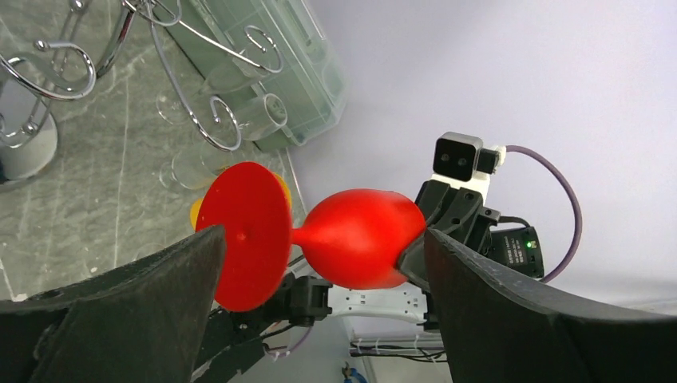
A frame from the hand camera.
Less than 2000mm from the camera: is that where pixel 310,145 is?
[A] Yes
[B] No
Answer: A
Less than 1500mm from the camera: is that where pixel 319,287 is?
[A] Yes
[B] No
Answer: A
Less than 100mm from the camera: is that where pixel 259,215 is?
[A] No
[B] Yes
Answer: A
